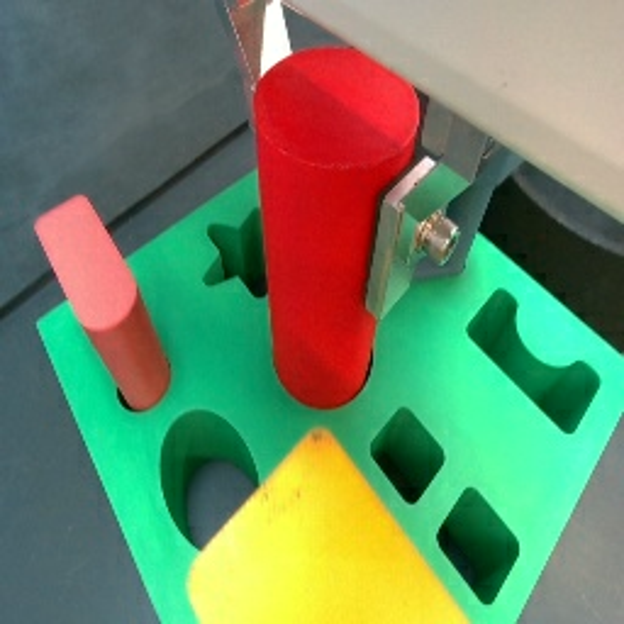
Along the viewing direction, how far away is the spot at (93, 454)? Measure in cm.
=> Roughly 17.4cm.
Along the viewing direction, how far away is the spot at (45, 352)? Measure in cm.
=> Roughly 25.7cm.
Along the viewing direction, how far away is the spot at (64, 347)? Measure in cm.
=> Roughly 19.9cm.
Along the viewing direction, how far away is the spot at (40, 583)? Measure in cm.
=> Roughly 19.4cm.
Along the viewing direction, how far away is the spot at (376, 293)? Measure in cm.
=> Roughly 13.8cm.
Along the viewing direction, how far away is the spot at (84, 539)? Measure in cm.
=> Roughly 20.4cm.
